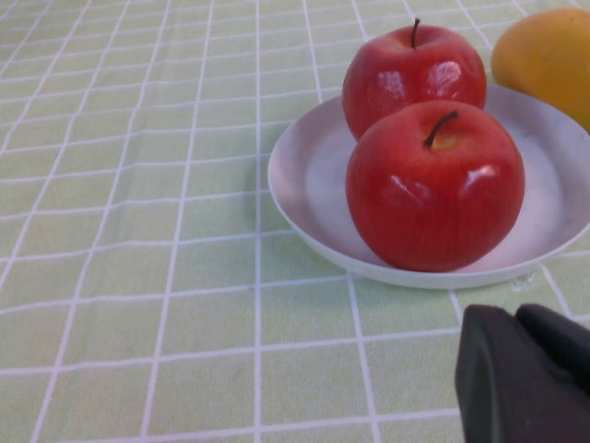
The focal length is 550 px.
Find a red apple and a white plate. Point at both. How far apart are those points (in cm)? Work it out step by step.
Red apple: pixel (435, 173), depth ≈ 23.1 cm
White plate: pixel (310, 156), depth ≈ 35.6 cm
Gap in the image plane ≈ 5.3 cm
Depth gap = 35.6 − 23.1 = 12.5 cm
Distance = √(gap in the image plane² + depth gap²) = √(5.3² + 12.5²) = 13.6 cm
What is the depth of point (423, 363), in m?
0.243
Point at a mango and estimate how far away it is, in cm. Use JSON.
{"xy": [539, 60], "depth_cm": 34.2}
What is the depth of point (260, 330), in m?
0.265
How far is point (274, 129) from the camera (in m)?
0.395
